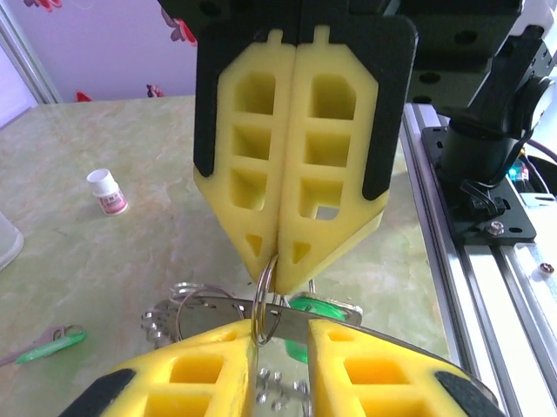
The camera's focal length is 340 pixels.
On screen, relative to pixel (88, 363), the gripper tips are higher.
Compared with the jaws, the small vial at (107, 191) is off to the left.
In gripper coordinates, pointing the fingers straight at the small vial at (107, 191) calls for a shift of 7.9 inches left and 3.9 inches down.
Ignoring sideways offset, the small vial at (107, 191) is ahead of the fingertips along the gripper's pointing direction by 10.8 inches.
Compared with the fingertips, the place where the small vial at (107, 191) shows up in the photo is higher.
